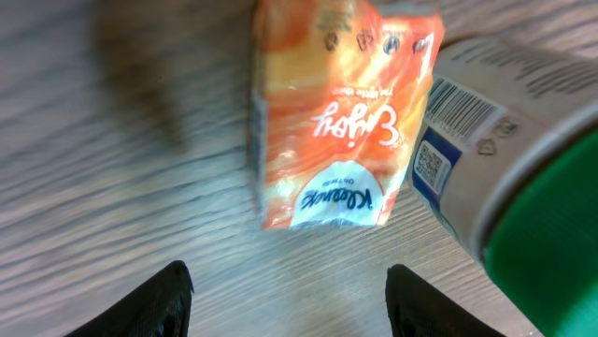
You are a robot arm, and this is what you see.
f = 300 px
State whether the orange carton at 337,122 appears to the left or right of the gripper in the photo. right
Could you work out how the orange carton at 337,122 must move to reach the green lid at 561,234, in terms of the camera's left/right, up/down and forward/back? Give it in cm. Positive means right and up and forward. 4.5, -2.7, -2.4
